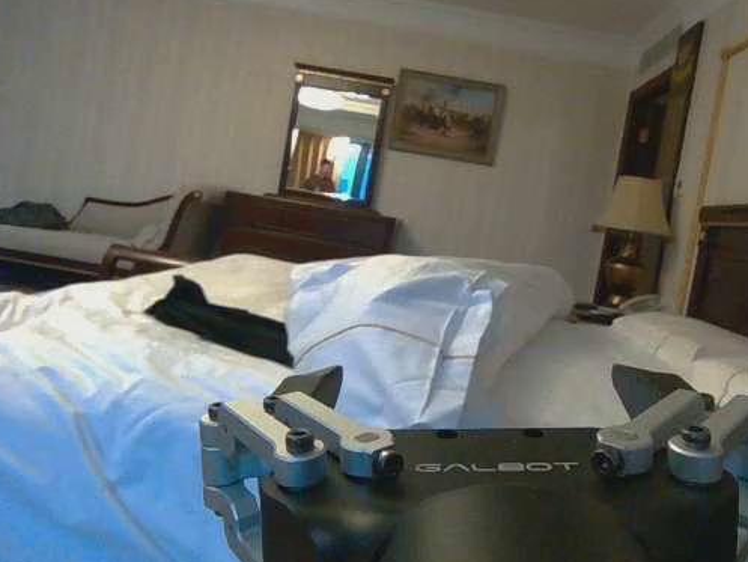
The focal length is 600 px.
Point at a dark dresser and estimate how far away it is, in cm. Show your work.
Location: (291, 229)
Edge pixels: (224, 222), (392, 239)
Span in pixels = √((392 - 224)² + (239 - 222)²) = 169 px
Actual span ≈ 111.7 cm
Depth = focal length · actual span / span in pixels = 600 · 111.7 / 169 = 396.6 cm
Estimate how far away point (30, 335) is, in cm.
100.4
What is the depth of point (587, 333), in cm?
233.9
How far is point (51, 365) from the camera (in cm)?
91.1
